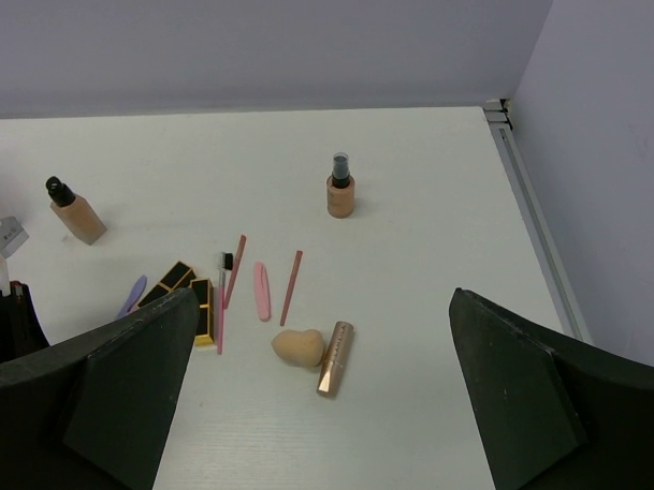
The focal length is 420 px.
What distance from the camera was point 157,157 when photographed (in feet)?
2.115

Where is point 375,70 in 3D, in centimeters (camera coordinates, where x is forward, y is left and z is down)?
(68.6, -7.9, -28.6)

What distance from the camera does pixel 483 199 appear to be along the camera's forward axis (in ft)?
1.927

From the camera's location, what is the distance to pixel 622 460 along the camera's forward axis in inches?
2.50

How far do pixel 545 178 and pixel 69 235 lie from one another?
678 mm

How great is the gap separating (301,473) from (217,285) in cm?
23.0

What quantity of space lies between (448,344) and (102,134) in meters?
0.613

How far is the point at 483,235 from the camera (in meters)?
0.554

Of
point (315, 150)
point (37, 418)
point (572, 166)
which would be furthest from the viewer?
point (315, 150)

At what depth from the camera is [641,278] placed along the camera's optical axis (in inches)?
17.38

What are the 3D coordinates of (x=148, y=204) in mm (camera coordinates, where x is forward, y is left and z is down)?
(590, 251, -58)

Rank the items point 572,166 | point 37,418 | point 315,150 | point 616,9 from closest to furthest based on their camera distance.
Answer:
point 37,418 < point 616,9 < point 572,166 < point 315,150

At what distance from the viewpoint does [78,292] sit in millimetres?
511

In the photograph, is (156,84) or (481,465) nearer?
(481,465)

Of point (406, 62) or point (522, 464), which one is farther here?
point (406, 62)

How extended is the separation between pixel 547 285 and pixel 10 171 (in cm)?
77.8

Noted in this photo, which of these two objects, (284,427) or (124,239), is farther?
(124,239)

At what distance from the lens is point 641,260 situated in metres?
0.441

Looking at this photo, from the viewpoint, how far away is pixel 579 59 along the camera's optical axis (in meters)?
0.539

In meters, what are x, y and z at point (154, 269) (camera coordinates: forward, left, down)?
(0.529, 0.218, 0.031)

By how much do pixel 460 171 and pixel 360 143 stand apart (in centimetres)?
15.6

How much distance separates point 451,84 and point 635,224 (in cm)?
38.0

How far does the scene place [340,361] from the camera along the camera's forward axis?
0.446 meters
